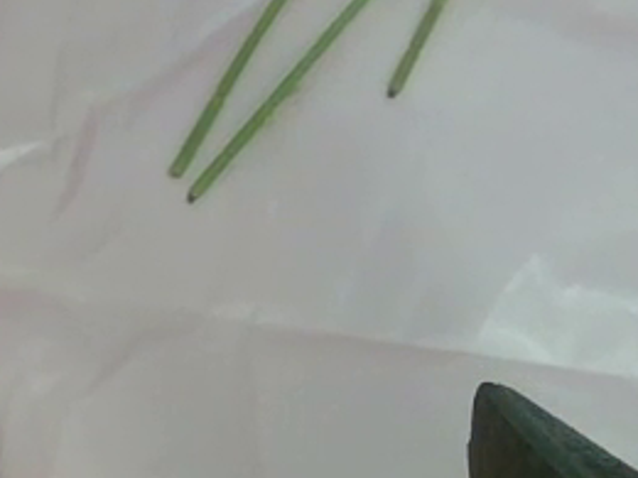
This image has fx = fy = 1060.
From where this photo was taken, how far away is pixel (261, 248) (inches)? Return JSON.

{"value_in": 16.1}

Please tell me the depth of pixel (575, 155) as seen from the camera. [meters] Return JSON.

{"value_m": 0.430}

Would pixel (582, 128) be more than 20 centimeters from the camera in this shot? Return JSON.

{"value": true}

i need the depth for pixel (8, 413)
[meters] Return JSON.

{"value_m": 0.379}

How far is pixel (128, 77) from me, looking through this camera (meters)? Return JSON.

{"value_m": 0.435}

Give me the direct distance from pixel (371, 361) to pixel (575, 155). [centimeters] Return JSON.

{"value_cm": 11.9}

